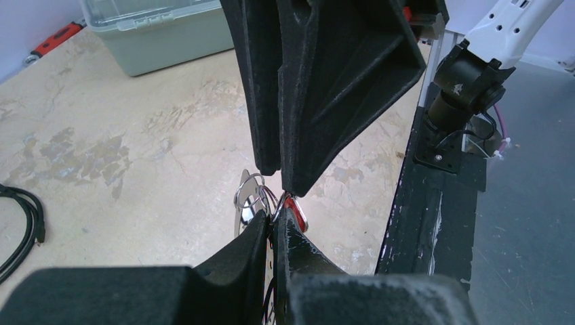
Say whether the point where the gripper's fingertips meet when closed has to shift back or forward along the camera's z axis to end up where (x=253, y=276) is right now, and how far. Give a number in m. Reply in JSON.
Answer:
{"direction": "back", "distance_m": 0.068}

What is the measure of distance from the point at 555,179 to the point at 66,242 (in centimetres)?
71.2

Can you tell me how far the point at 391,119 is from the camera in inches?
20.21

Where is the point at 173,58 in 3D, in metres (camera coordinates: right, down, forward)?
(-0.221, -0.200, 0.543)

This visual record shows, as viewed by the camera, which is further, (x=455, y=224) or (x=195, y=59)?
(x=195, y=59)

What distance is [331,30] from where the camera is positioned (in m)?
0.10

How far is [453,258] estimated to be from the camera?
14.81 inches

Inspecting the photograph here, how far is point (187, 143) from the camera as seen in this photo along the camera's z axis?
18.29 inches

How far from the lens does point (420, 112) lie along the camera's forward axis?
52.2 cm

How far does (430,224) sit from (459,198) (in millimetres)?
66

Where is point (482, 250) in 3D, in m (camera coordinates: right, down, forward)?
(0.253, 0.114, 0.384)

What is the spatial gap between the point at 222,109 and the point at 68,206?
26.6 centimetres

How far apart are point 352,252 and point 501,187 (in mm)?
259

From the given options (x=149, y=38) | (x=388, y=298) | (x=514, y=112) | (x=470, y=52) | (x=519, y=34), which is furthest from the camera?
(x=514, y=112)

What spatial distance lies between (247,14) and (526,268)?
0.46 metres

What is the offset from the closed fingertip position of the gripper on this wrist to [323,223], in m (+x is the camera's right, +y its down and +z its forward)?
(0.052, 0.057, 0.254)

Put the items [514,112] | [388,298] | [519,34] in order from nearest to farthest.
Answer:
[388,298] < [519,34] < [514,112]

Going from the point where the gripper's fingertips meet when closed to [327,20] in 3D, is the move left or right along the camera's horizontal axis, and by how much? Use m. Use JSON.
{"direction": "right", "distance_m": 0.020}

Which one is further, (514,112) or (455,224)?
(514,112)

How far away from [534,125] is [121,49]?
2.374ft

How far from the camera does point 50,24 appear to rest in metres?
0.59

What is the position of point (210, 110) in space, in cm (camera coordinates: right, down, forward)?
(-14.2, -9.6, 50.6)

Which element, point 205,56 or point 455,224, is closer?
point 455,224

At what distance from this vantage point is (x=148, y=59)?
51.8 cm

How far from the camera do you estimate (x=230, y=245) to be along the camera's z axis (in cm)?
10.0

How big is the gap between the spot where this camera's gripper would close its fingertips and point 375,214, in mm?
298

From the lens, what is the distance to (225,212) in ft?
1.32
